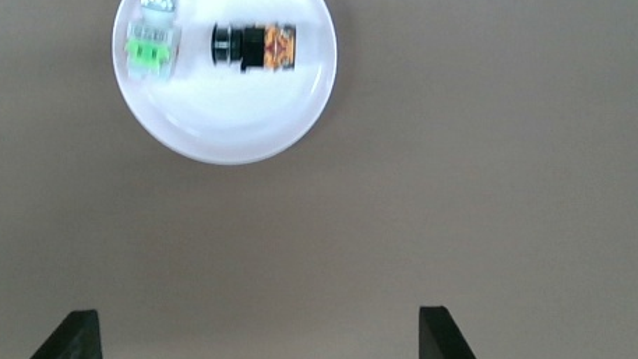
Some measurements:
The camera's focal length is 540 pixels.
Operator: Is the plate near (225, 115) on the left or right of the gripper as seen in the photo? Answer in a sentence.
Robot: I'd say left.
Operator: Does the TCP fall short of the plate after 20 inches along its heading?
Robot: No.
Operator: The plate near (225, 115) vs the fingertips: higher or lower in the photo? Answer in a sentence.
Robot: The plate near (225, 115) is higher in the photo.
